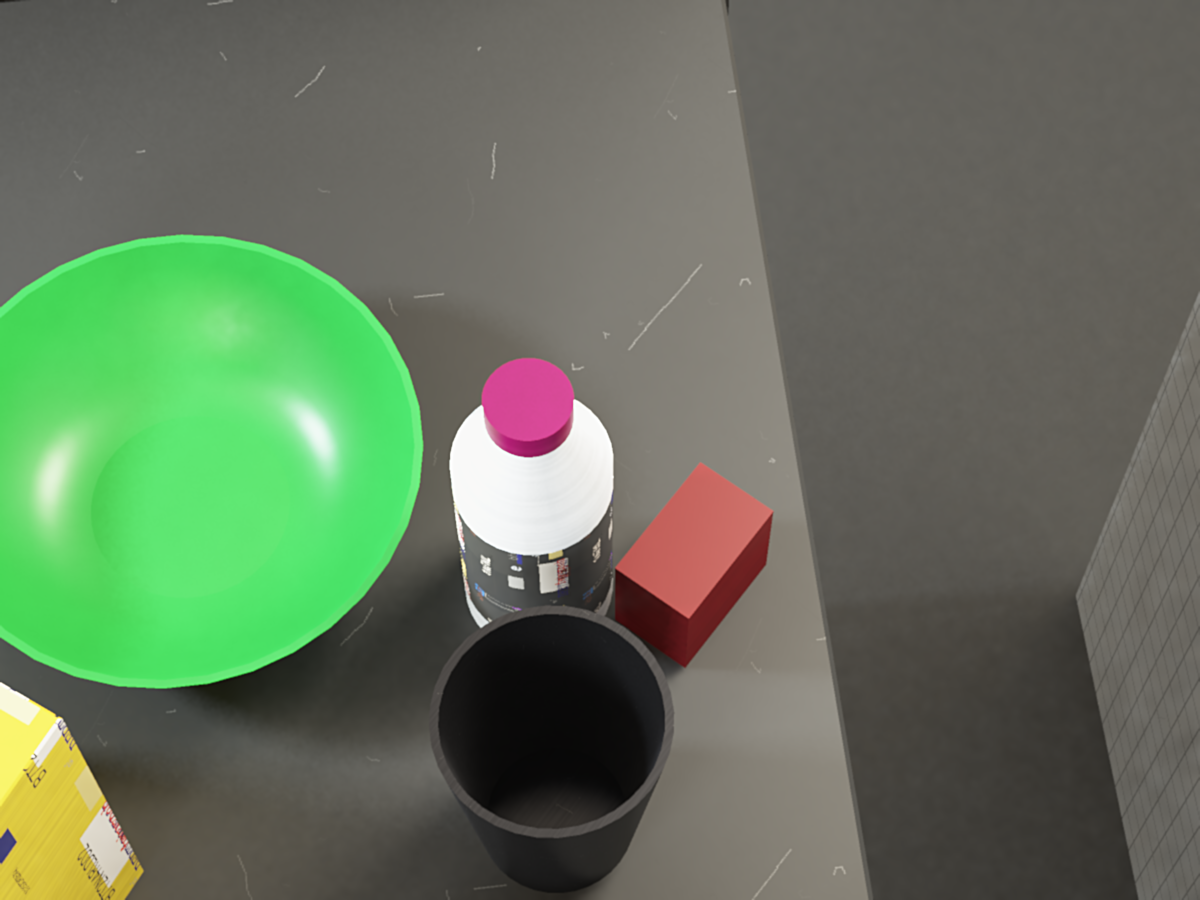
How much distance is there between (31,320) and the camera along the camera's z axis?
1035 mm

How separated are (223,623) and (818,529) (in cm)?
100.1

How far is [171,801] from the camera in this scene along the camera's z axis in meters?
0.997

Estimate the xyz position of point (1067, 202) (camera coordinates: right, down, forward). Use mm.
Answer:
(357, -189, 2090)

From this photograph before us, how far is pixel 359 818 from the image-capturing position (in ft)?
3.262

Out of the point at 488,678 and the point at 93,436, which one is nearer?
the point at 488,678

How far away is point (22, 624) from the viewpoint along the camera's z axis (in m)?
0.990

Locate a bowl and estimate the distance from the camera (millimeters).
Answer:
(194, 460), 1051 millimeters

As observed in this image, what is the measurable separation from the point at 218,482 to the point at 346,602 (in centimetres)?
10.0

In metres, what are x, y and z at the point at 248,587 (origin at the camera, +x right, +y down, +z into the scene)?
(-0.132, 0.052, 1.028)

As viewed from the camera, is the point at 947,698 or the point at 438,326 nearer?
the point at 438,326

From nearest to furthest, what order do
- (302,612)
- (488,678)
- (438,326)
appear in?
(488,678) < (302,612) < (438,326)

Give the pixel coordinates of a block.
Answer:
(692, 564)

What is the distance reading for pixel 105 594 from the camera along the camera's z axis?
3.367 feet

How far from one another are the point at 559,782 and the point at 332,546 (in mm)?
124

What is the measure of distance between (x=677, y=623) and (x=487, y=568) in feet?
0.245

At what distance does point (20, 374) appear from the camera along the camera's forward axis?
1.039 meters

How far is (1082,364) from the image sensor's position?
2031 millimetres

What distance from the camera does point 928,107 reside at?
2.127 meters
